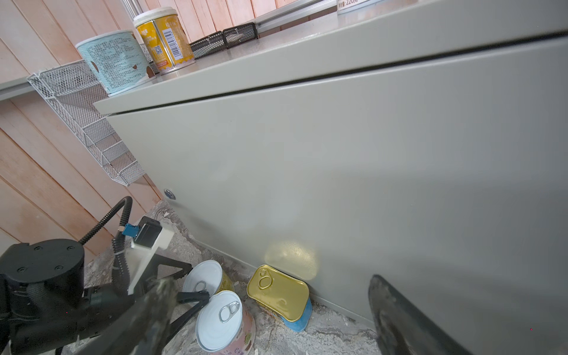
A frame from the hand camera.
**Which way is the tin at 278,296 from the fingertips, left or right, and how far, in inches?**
Right: 0.6in

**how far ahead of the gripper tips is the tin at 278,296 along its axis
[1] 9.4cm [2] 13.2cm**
[2]

